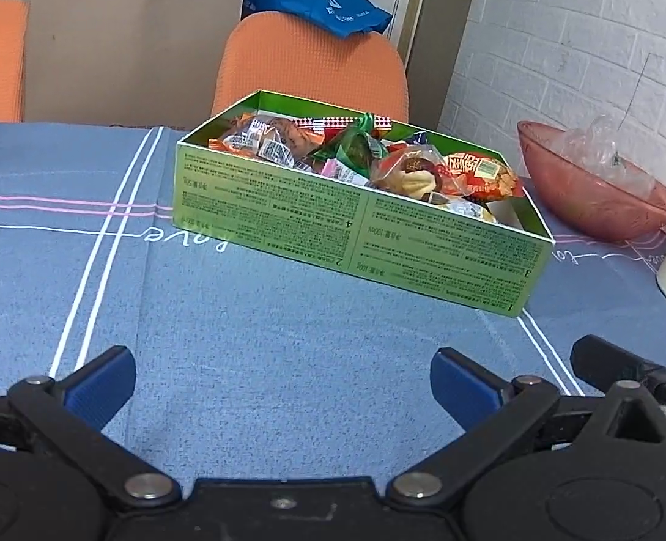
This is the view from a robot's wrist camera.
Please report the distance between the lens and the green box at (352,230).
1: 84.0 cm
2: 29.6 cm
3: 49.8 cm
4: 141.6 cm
2
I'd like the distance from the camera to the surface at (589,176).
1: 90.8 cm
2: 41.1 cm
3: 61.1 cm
2
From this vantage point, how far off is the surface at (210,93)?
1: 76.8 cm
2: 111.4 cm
1
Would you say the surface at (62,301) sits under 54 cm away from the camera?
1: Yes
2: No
1
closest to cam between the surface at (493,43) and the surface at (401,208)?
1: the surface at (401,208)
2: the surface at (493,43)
1
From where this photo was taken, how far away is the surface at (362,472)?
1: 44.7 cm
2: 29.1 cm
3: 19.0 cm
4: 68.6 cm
3
